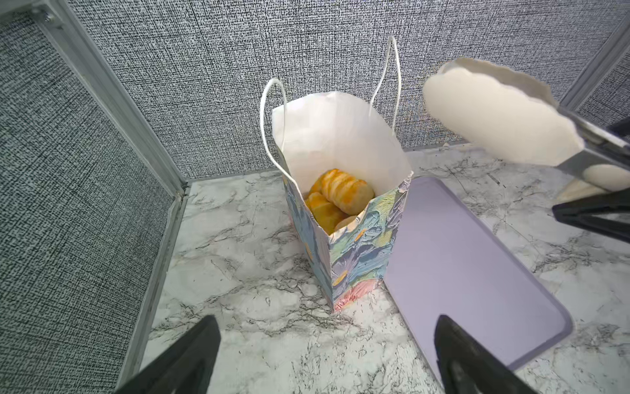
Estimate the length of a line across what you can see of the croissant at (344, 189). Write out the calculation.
Physical span ≈ 5.5 cm
Edges: (335, 204), (352, 176)
Apparent span = √((352 - 335)² + (204 - 176)²) = 33 px
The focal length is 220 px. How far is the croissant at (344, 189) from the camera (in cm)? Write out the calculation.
Depth = focal length × physical span / apparent span = 220 × 5.5 / 33 = 36.7 cm
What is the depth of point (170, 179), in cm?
60.6
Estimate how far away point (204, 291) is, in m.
0.430
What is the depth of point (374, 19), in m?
0.459
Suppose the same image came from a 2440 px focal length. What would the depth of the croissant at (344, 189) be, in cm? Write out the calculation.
Depth = focal length × physical span / apparent span = 2440 × 5.5 / 33 = 406.7 cm
